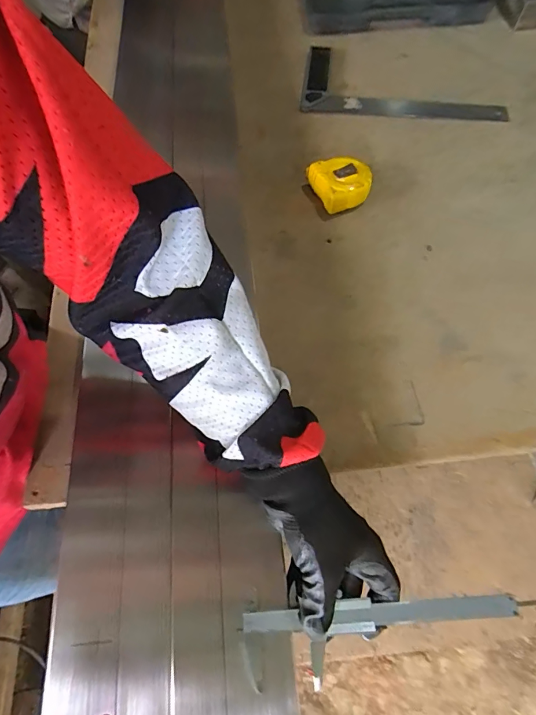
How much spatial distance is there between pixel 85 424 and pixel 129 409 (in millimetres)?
74

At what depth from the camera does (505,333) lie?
0.522m

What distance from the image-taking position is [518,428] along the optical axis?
0.465 meters

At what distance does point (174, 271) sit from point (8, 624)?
3.636ft

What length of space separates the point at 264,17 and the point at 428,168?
0.617m

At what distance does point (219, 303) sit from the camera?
0.304 metres

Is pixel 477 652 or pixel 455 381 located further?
pixel 477 652

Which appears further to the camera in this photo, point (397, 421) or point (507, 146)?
point (507, 146)

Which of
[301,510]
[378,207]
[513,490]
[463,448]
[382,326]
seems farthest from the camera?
[513,490]

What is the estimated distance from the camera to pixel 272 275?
0.566 m

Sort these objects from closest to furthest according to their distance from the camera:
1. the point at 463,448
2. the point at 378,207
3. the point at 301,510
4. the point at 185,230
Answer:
the point at 185,230
the point at 301,510
the point at 463,448
the point at 378,207

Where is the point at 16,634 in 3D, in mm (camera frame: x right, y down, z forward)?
(-608, 670, 957)

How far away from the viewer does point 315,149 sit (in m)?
0.671

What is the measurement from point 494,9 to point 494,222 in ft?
1.797

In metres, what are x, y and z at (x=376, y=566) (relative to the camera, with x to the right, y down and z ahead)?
(0.089, 0.173, 0.340)

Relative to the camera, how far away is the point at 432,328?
0.527 meters

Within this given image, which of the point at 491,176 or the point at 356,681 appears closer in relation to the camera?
the point at 491,176

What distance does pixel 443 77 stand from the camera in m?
0.772

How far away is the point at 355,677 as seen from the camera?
40.40 inches

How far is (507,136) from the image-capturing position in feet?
2.257

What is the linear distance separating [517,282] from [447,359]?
0.155 metres

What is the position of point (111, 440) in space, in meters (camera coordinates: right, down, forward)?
(-0.231, 0.122, 0.592)

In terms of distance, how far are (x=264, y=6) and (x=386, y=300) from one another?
85.9 centimetres
